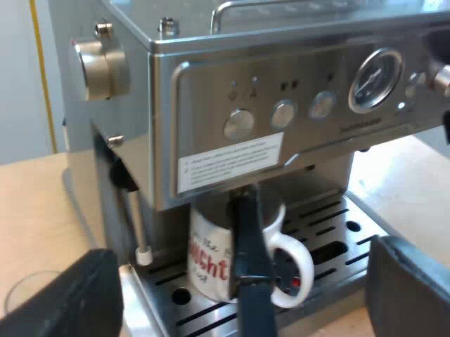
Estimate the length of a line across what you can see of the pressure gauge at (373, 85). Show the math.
Real size ~ 4.3 cm
Edges: (359, 113), (391, 50)
Size in the image = sqrt((391 - 359)**2 + (113 - 50)**2) = 71 px
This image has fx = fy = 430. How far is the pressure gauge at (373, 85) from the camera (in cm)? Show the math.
Depth = focal length * real size / size in the image = 430 * 4.3 / 71 = 26.0 cm
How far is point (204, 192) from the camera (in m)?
0.249
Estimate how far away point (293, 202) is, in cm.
51.0
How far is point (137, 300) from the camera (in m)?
0.391
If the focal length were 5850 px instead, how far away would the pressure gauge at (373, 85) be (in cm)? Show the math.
Depth = focal length * real size / size in the image = 5850 * 4.3 / 71 = 354.3 cm
